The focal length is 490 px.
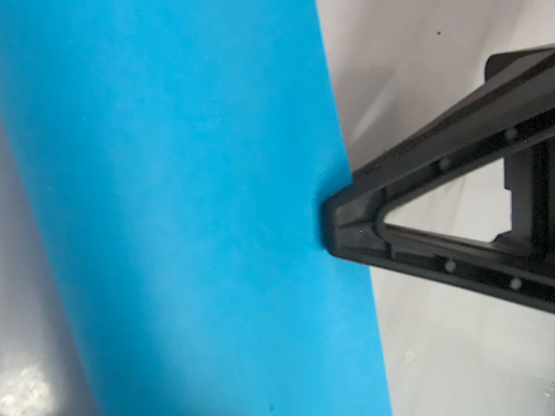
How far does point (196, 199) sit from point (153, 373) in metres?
0.033

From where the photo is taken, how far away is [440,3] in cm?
19.5

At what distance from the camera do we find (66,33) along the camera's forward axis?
7.2 centimetres

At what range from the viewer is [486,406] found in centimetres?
28.8

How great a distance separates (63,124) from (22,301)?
0.108ft

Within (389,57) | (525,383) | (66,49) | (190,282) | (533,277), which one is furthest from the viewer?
(525,383)

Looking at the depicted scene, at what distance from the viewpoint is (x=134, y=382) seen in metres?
0.091

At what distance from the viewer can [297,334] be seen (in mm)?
131

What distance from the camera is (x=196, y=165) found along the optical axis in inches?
3.72

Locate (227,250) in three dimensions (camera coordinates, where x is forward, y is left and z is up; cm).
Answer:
(10.5, 1.1, -0.8)

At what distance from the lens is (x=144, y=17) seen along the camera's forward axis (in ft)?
0.265

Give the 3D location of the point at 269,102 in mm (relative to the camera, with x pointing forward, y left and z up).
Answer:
(115, 3, 23)

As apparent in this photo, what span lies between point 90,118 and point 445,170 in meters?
0.095

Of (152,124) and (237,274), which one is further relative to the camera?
(237,274)

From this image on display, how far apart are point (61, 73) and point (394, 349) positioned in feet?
0.539

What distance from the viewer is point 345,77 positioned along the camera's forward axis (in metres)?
0.154

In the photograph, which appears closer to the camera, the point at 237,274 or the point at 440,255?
the point at 237,274

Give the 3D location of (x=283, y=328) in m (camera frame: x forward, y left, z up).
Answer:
(0.125, 0.000, -0.028)

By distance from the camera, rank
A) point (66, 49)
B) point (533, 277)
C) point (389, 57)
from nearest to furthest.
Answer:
point (66, 49) < point (533, 277) < point (389, 57)

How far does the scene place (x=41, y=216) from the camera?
0.265 ft

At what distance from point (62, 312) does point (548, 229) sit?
0.422 ft

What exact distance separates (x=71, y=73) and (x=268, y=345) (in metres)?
0.075

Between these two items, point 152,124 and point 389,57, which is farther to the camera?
point 389,57
